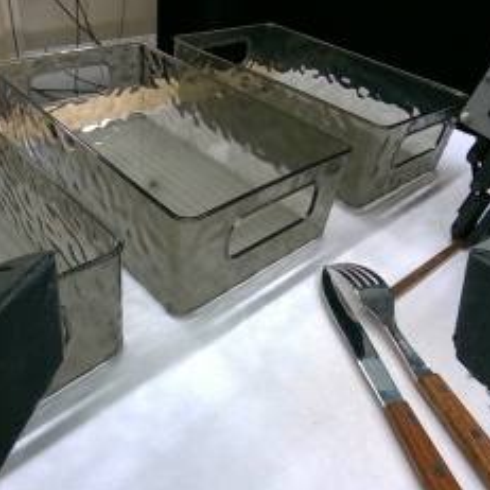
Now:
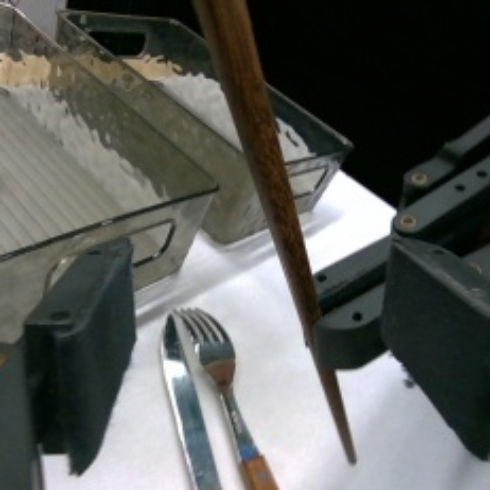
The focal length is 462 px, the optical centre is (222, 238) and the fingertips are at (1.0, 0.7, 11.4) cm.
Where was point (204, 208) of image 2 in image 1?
[341, 169]
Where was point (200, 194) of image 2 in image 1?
[335, 155]
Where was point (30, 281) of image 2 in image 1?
[216, 241]
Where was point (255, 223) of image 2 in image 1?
[383, 185]
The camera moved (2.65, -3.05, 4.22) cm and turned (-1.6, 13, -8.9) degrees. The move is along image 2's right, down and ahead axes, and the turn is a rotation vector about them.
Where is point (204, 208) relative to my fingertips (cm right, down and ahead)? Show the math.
In image 1: (341, 169)
Lens distortion: small
Corrected for the turn = (341, 169) rotated by (1.6, -13, 8.9) degrees = (244, 169)
Parallax in x = 244 - 204 = 40 px
Pixels from centre = 244 - 222 = 22 px
Depth = (focal length * move right - pixels from centre * move ahead) / parallax = (462 * 2.65 - 22 * 4.22) / 40 = (1224.3 - 92.84) / 40 = 1131.46 / 40 = 28.3 cm
Right of the camera = (x - centre x) * depth / focal length = (204 - 222) * 28.3 / 462 = -1.1 cm
Down from the camera = (y - centre y) * depth / focal length = (208 - 238) * 28.3 / 462 = -1.8 cm
Offset = (right, down, depth) - fingertips = (-1.1, -1.8, 28.3) - (1.0, 0.7, 11.4) = (-2.1, -2.5, 16.9) cm
Would the fingertips close on that exact spot? no
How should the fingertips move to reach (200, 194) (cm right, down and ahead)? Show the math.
In image 1: (335, 155)
Lens distortion: small
Corrected for the turn = (335, 155) rotated by (1.6, -13, 8.9) degrees = (241, 154)
Parallax in x = 241 - 200 = 41 px
Pixels from centre = 241 - 222 = 19 px
Depth = (focal length * move right - pixels from centre * move ahead) / parallax = (462 * 2.65 - 19 * 4.22) / 41 = (1224.3 - 80.18) / 41 = 1144.12 / 41 = 27.9 cm
Right of the camera = (x - centre x) * depth / focal length = (200 - 222) * 27.9 / 462 = -1.3 cm
Down from the camera = (y - centre y) * depth / focal length = (194 - 238) * 27.9 / 462 = -2.7 cm
Offset = (right, down, depth) - fingertips = (-1.3, -2.7, 27.9) - (1.0, 0.7, 11.4) = (-2.3, -3.4, 16.5) cm
Would the fingertips close on that exact spot? no
